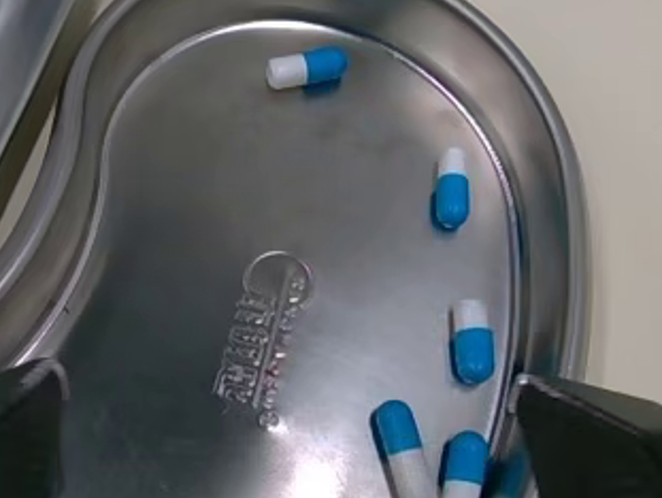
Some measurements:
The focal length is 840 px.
Compute the depth of the surface at column 267, row 11 in camera coordinates.
=> approximately 20 cm
Compute the depth of the surface at column 307, row 343 in camera coordinates.
=> approximately 18 cm
Compute the depth of the surface at column 324, row 394 in camera coordinates.
=> approximately 17 cm
Compute the depth of the surface at column 492, row 488 in camera coordinates.
=> approximately 16 cm
Compute the depth of the surface at column 422, row 343 in camera coordinates.
=> approximately 18 cm
Compute the depth of the surface at column 141, row 41 in camera coordinates.
=> approximately 19 cm
If I'm looking through this camera, how far away is the surface at column 565, row 426?
=> approximately 9 cm
Length of the straight line joining the surface at column 565, row 426 and the surface at column 267, row 11?
=> approximately 14 cm
